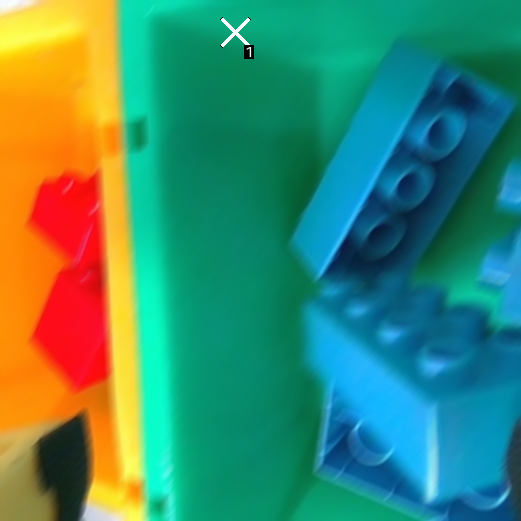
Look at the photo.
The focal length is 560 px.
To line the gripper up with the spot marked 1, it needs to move 0.5 inches left.
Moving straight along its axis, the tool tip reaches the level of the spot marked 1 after 2.8 inches.
